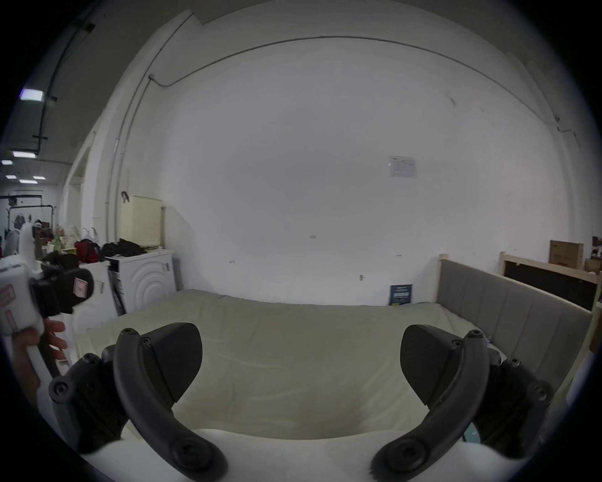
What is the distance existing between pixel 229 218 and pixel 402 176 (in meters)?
1.34

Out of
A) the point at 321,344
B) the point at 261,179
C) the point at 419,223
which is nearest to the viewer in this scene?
the point at 321,344

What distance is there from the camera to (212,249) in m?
1.38

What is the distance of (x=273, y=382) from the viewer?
1.563 ft

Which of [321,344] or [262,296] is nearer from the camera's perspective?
[321,344]

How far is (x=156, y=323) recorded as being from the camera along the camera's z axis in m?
0.71

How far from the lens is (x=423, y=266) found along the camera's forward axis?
109.5 centimetres

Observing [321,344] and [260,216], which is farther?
[260,216]

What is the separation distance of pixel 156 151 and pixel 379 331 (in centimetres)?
270.3

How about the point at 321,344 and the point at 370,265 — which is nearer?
the point at 321,344

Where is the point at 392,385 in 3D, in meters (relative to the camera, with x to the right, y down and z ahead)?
(0.303, 0.478, 0.409)

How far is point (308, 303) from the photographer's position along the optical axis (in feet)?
4.10

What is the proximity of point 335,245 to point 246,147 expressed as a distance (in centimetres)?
104.9

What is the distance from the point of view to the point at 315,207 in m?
1.22

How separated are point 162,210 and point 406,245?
7.473 feet

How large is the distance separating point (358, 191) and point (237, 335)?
114.1 cm

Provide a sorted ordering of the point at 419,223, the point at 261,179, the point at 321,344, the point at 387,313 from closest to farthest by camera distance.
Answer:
the point at 321,344 → the point at 387,313 → the point at 419,223 → the point at 261,179

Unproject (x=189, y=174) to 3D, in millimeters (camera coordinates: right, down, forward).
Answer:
(-1050, -629, 1396)

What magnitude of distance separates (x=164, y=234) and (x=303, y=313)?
159.0cm

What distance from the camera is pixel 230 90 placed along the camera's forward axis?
1283 mm

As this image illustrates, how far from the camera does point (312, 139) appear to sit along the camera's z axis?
119.3 cm

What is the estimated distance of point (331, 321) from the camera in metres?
0.92

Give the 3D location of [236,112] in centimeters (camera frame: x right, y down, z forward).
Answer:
(-58.5, -116.9, 128.1)
